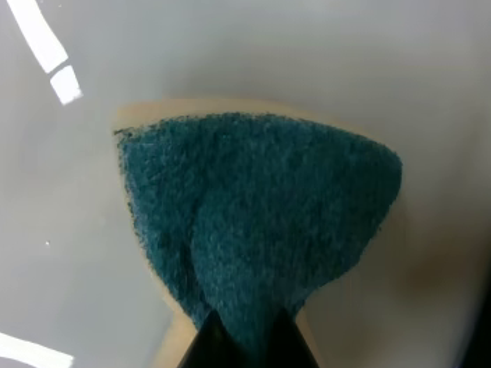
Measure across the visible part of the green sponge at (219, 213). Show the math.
Real span ≈ 4.8 cm
Edge pixels: (158, 275), (312, 123)
Span in the image = sqrt((312 - 158)^2 + (275 - 123)^2) = 216 px
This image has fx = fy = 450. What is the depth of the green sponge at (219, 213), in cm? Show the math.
Distance from the camera = focal length * real span / span in the image = 450 * 4.8 / 216 = 10.0 cm
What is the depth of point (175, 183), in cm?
9.8
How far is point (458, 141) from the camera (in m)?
0.125
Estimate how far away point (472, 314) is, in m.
0.132
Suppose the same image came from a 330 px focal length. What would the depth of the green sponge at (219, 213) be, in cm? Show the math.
Distance from the camera = focal length * real span / span in the image = 330 * 4.8 / 216 = 7.3 cm
